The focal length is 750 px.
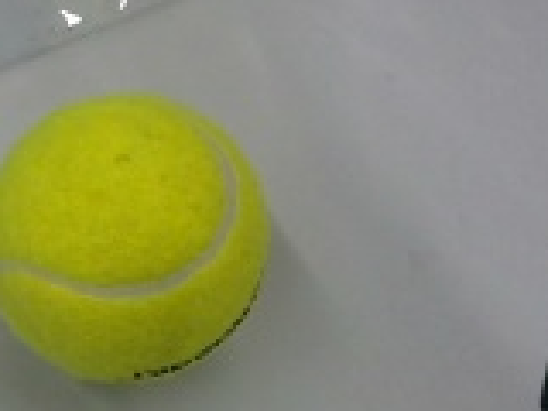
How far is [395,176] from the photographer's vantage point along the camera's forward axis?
238mm

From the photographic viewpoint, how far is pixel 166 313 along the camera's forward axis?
0.15m

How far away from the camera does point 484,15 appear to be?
277mm

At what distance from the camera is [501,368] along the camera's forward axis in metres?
0.22

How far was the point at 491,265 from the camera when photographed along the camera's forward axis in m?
0.23

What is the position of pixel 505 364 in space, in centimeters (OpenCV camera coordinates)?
(6.1, 4.4, 21.7)

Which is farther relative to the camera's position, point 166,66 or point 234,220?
point 166,66

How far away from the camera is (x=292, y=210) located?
0.22m

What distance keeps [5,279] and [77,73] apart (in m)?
0.10

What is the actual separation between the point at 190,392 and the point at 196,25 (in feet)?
0.40

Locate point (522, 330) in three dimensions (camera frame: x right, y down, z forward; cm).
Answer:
(6.7, 3.5, 22.3)

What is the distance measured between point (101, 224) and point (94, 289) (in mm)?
13

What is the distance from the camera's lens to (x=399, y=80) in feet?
0.84

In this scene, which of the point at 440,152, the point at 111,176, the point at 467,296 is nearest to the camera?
the point at 111,176

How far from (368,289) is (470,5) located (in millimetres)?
117

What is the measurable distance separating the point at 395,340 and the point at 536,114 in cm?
9.5

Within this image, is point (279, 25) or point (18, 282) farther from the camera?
point (279, 25)

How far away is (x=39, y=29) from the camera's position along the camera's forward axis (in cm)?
23.4

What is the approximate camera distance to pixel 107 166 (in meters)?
0.14

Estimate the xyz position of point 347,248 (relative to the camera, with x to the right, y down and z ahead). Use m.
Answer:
(0.020, 0.012, 0.223)

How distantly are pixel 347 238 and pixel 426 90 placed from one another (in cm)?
6.2

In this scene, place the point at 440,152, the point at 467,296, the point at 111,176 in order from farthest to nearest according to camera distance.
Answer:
the point at 440,152 → the point at 467,296 → the point at 111,176
